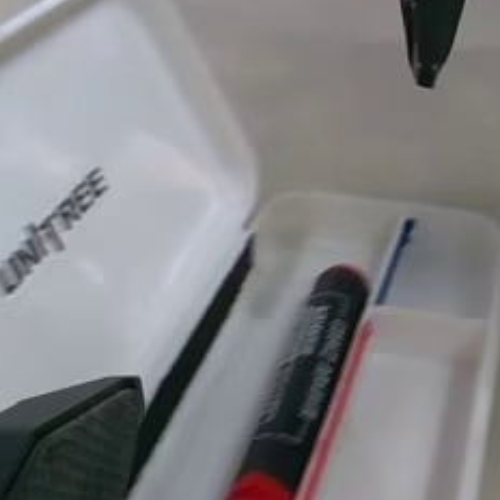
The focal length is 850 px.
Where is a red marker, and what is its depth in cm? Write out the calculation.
Location: (283, 440)
Edges: (252, 435), (312, 458)
Apparent size = √((312 - 252)² + (458 - 435)²) = 64 px
True size ≈ 1.8 cm
Distance from the camera = focal length × true size / apparent size = 850 × 1.8 / 64 = 23.9 cm
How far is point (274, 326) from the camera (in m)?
0.279
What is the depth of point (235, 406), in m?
0.253
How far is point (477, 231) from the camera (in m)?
0.314
